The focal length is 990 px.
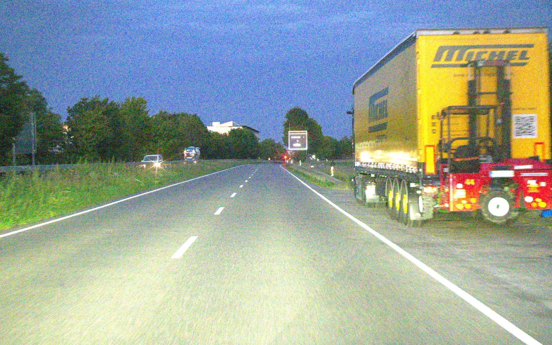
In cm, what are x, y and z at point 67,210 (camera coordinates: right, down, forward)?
(-534, 98, 2544)

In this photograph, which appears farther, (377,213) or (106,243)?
(377,213)

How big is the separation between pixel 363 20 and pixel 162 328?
1164cm

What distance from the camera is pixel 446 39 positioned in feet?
63.0

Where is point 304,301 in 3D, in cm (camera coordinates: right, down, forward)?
(30, 135, 1046)

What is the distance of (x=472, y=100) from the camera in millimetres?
19214

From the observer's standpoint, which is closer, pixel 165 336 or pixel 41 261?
pixel 165 336

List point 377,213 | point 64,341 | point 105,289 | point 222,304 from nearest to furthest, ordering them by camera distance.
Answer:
point 64,341 → point 222,304 → point 105,289 → point 377,213

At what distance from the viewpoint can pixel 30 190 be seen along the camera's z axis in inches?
1015

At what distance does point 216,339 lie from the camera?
8.23 meters

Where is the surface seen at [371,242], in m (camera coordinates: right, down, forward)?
(1.71, 1.25, 17.84)

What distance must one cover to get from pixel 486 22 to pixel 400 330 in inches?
456

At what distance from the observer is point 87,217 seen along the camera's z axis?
24.1m

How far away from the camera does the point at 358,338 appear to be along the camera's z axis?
839 cm

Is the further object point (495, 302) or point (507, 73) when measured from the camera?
point (507, 73)

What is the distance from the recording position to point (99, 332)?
330 inches

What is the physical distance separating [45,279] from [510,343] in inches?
238

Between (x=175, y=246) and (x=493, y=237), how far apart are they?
625cm

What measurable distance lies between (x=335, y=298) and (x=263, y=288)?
42.6 inches

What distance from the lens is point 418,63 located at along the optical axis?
19380 millimetres

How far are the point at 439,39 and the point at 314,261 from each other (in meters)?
6.65

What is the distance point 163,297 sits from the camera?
1063cm

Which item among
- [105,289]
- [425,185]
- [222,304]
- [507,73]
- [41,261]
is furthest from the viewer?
[425,185]
